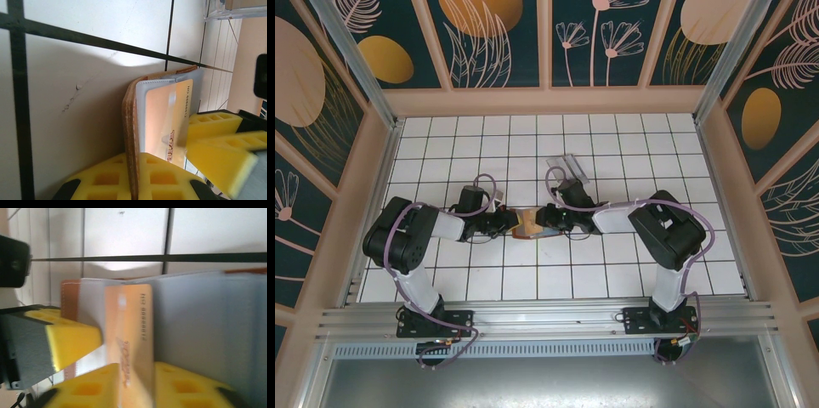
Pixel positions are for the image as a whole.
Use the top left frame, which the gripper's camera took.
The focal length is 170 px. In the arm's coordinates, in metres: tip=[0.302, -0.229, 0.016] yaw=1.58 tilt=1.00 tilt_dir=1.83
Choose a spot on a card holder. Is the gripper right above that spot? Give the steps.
Card holder: at (129, 125)
Spot straight below the gripper: (123, 156)
Gap right in the picture ≈ -0.021 m, after correcting for the viewing angle (in raw pixels, the point is right of the landing spot)
Gap up in the picture ≈ 0.032 m
Picture right, in the arm's axes = (cos(yaw), sin(yaw)) = (cos(1.58), sin(1.58)) = (-0.009, 1.000)
Picture up, in the arm's axes = (-sin(yaw), cos(yaw)) = (-1.000, -0.009)
Move = gap right * picture right + gap up * picture up = -0.021 * (-0.009, 1.000) + 0.032 * (-1.000, -0.009) = (-0.032, -0.021) m
New position = tip + move = (0.302, -0.229) + (-0.032, -0.021) = (0.270, -0.250) m
Length of the move = sqrt((-0.032)^2 + (-0.021)^2) = 0.038 m
Lined up (within 0.02 m)? 0.038 >= 0.02, so no
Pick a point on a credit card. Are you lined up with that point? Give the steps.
Credit card: at (165, 112)
Spot straight below the gripper: (123, 156)
Gap right in the picture ≈ 0.024 m
Gap up in the picture ≈ 0.024 m
Picture right, in the arm's axes = (cos(yaw), sin(yaw)) = (cos(1.58), sin(1.58)) = (-0.009, 1.000)
Picture up, in the arm's axes = (-sin(yaw), cos(yaw)) = (-1.000, -0.009)
Move = gap right * picture right + gap up * picture up = 0.024 * (-0.009, 1.000) + 0.024 * (-1.000, -0.009) = (-0.024, 0.024) m
New position = tip + move = (0.302, -0.229) + (-0.024, 0.024) = (0.278, -0.205) m
Length of the move = sqrt((-0.024)^2 + 0.024^2) = 0.034 m
Lined up (within 0.02 m)? 0.034 >= 0.02, so no
